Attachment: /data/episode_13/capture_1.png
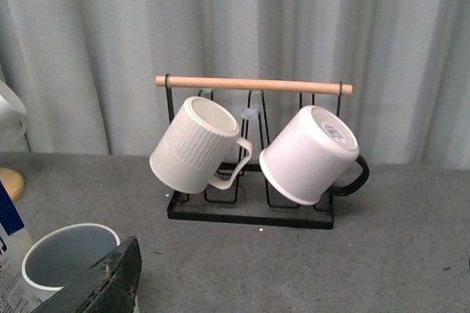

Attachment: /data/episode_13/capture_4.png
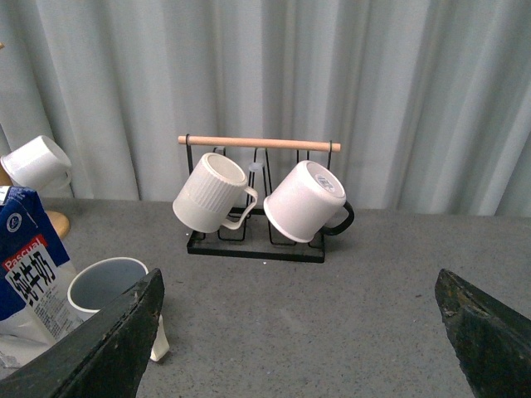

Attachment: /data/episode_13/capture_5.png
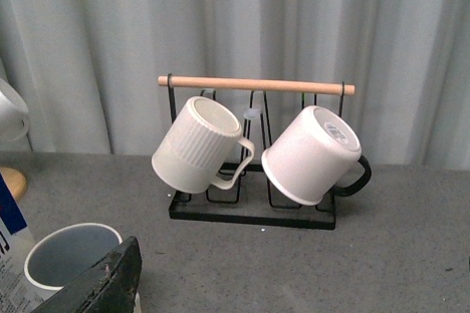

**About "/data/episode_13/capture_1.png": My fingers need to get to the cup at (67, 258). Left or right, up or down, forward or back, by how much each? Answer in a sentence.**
In the end effector's own frame, reaching the cup at (67, 258) takes a move of 20.0 cm to the left, 20.9 cm down and 20.9 cm forward.

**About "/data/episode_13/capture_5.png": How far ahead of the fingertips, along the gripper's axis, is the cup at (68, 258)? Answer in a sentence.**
Projected onto the approach axis, the distance from the fingertips to the cup at (68, 258) comes to 20.8 cm.

